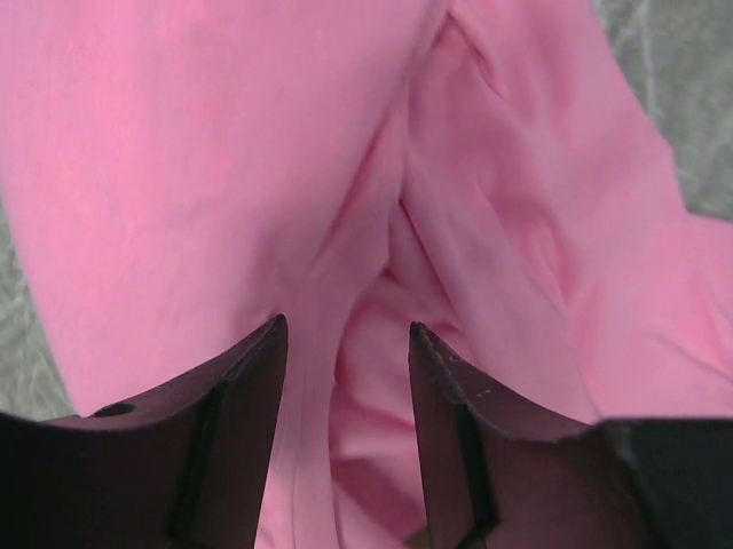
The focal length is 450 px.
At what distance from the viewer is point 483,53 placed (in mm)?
172

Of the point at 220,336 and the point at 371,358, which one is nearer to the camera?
the point at 220,336

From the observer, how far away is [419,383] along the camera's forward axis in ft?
0.40

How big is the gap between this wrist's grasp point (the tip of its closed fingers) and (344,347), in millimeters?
39

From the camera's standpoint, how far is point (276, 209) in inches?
6.23

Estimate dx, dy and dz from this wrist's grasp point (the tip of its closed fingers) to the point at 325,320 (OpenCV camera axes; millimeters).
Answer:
(-9, -1, 19)

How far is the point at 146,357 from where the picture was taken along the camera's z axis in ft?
0.56

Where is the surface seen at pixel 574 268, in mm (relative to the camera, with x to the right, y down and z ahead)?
(90, -4, 192)

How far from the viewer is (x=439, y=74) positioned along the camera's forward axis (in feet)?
0.58

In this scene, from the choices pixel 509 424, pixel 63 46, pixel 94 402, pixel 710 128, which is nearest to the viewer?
pixel 509 424

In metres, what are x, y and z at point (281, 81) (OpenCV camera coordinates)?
(-0.029, -0.069, 0.157)

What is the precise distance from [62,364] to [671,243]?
0.26m

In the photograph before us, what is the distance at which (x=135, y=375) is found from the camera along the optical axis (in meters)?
0.17

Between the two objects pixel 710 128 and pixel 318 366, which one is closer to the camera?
pixel 318 366

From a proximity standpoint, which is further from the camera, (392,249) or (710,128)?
(710,128)

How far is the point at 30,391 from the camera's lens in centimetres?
19.0

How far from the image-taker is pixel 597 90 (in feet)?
0.59

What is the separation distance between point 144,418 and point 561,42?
0.19m

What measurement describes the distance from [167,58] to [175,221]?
0.185 ft

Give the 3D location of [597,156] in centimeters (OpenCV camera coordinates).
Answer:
(9.7, -5.1, 18.5)

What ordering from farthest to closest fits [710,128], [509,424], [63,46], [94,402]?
[710,128], [94,402], [63,46], [509,424]

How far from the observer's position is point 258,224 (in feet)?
0.52

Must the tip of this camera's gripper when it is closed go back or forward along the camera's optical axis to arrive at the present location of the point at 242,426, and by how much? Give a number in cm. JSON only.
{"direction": "back", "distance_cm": 5.2}

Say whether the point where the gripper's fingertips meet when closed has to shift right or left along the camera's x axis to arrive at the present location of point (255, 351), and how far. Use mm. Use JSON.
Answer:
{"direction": "left", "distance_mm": 21}

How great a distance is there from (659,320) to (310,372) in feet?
0.54

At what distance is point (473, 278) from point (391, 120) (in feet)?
0.22

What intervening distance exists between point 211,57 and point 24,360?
0.15 metres
